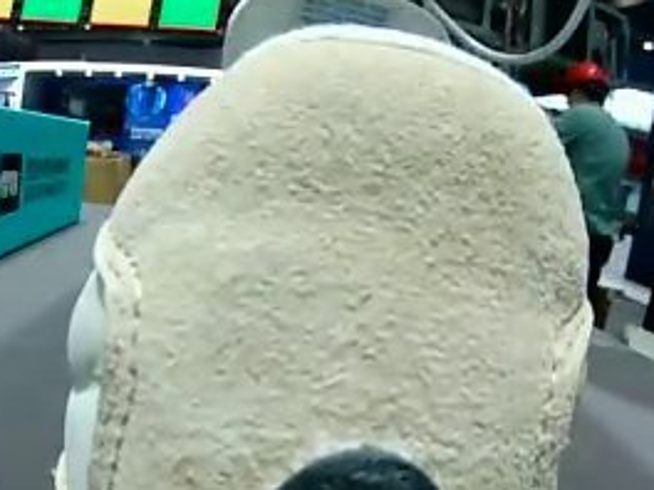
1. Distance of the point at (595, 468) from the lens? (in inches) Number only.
8.1
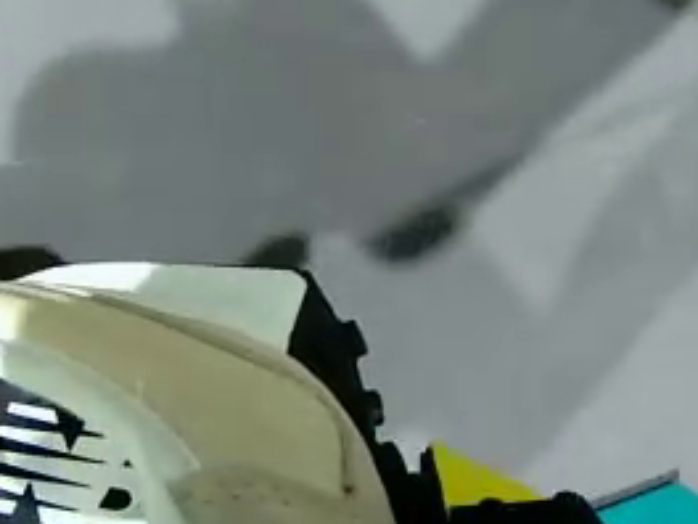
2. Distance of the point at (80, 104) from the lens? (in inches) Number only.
11.5
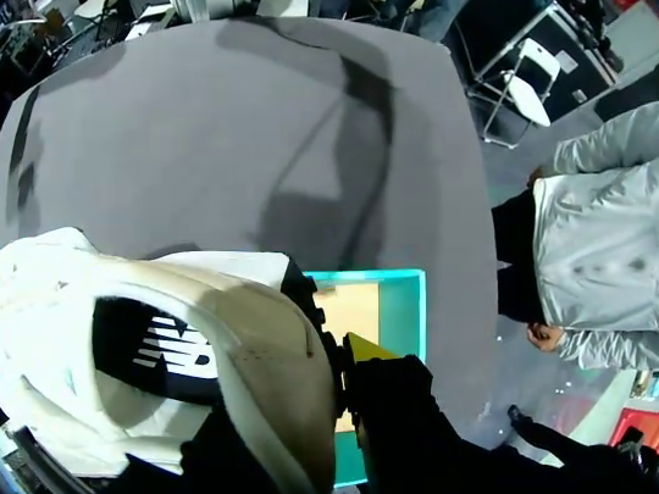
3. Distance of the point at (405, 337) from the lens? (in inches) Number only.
12.6
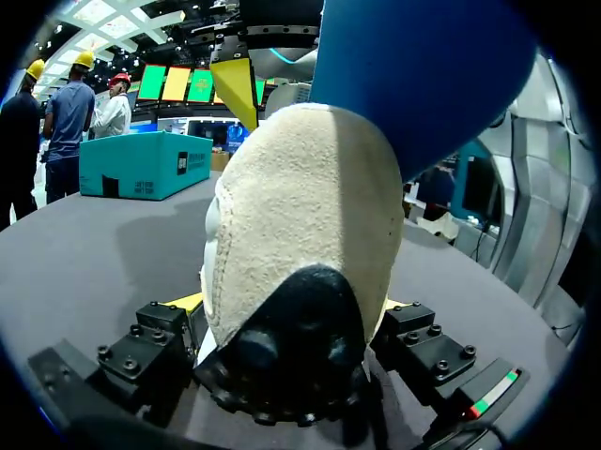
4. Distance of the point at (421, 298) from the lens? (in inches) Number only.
6.4
